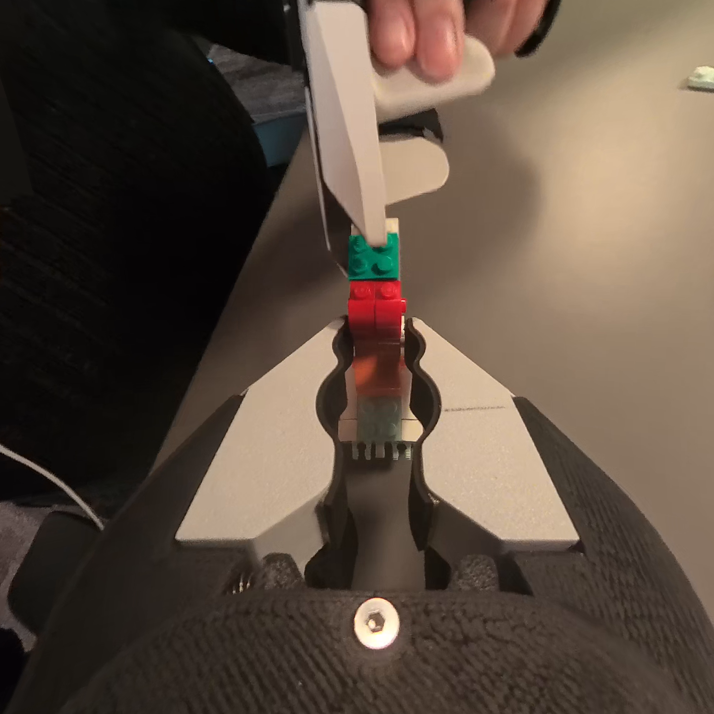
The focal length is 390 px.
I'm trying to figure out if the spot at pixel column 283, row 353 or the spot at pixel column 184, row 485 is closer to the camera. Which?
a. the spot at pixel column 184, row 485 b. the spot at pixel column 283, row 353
a
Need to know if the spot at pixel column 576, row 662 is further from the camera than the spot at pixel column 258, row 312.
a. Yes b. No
b
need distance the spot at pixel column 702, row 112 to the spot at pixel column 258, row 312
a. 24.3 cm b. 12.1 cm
a
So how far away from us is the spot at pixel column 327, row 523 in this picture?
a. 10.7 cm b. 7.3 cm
b
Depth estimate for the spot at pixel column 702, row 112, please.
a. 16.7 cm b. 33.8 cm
a
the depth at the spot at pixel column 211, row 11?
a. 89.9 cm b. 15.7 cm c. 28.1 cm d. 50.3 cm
c
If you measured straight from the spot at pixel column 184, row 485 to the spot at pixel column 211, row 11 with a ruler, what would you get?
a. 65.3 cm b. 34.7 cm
b
